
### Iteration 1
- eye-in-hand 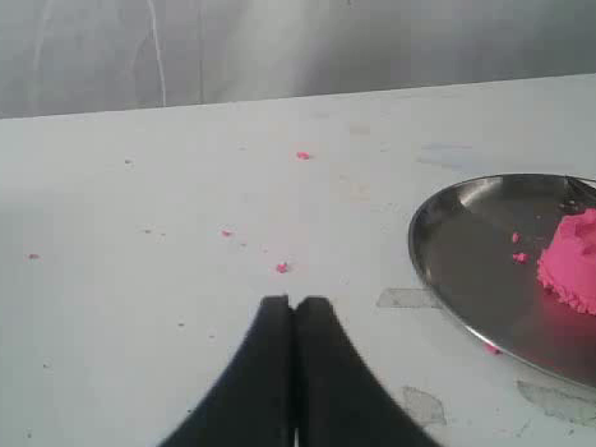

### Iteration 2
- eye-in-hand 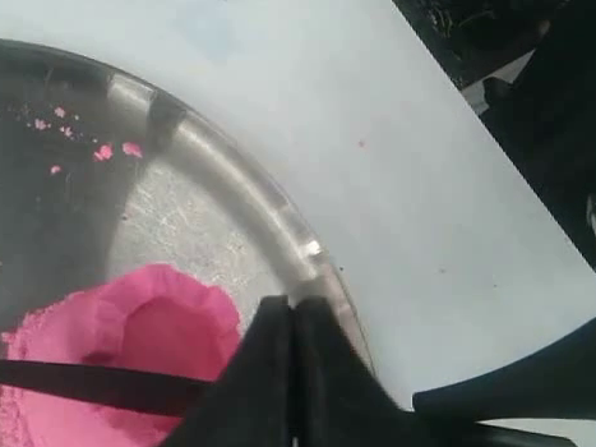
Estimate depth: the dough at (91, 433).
about 17.9 cm
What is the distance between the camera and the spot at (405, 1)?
about 270.9 cm
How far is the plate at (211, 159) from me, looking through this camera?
about 28.6 cm
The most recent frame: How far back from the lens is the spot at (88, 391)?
about 17.4 cm
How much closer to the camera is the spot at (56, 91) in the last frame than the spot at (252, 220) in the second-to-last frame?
23.9 cm
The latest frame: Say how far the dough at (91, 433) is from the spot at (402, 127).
about 34.9 cm
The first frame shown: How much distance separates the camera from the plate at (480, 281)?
about 42.3 cm
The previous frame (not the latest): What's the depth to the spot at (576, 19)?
about 87.2 cm
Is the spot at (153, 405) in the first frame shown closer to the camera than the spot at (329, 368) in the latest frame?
no
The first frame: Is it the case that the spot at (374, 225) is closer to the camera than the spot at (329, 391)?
no
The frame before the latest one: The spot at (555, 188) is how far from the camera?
about 52.5 cm
